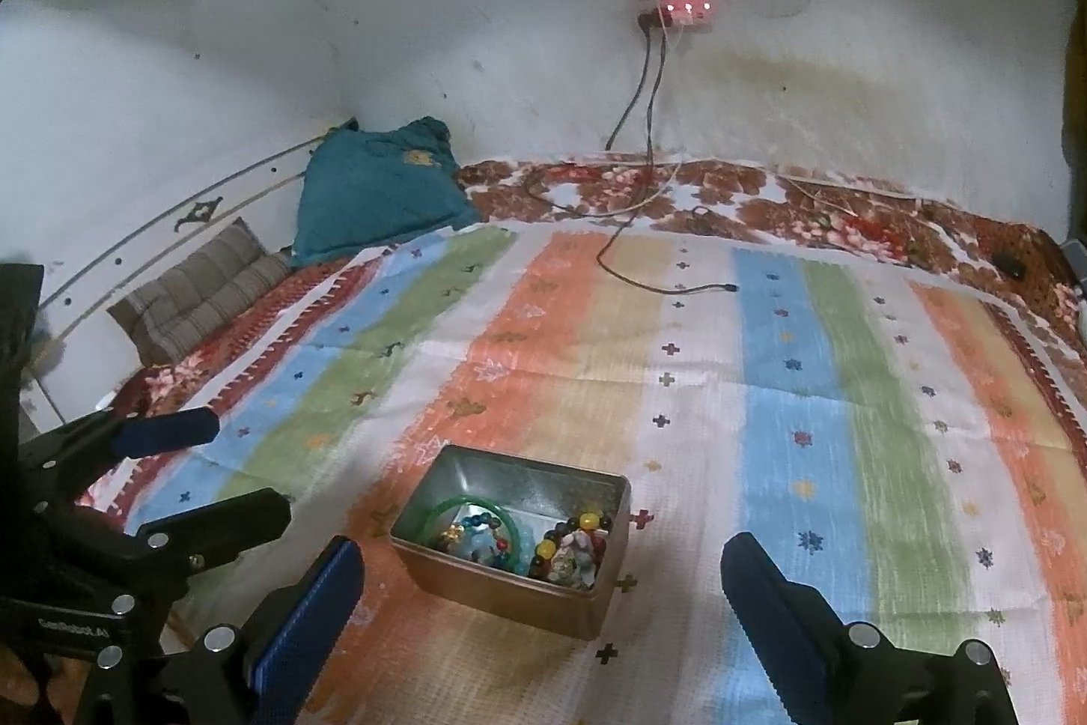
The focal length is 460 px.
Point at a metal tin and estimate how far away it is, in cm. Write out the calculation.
Location: (544, 490)
Edge pixels: (489, 612), (528, 459)
Span in the image = sqrt((528 - 489)^2 + (612 - 459)^2) = 158 px
Actual span ≈ 10.9 cm
Depth = focal length * actual span / span in the image = 460 * 10.9 / 158 = 31.7 cm
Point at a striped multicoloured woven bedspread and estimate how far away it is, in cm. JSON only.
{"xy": [865, 416], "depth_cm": 39.2}
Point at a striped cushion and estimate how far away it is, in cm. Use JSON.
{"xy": [195, 298], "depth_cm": 67.4}
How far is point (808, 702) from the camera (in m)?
0.064
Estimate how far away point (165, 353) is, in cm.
60.4
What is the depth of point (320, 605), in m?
0.084
